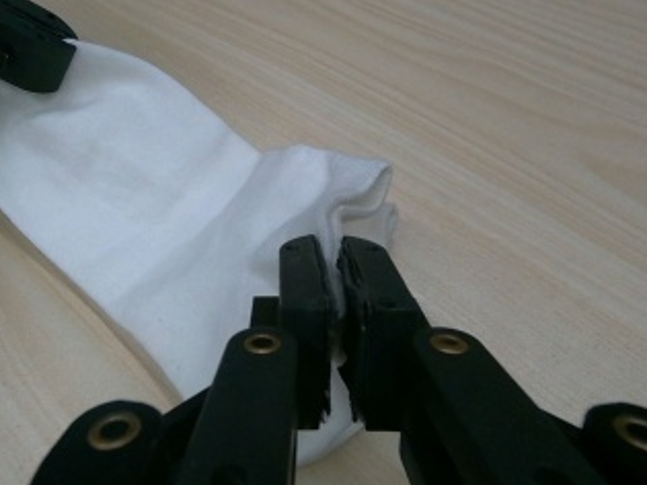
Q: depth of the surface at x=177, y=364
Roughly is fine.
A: 12 centimetres
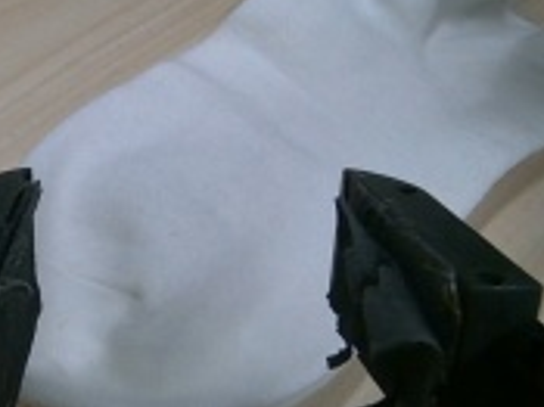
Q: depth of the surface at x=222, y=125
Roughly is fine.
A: 16 centimetres
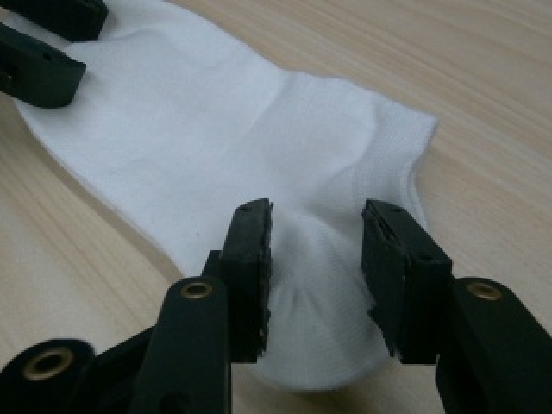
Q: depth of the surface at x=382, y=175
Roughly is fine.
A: 10 centimetres
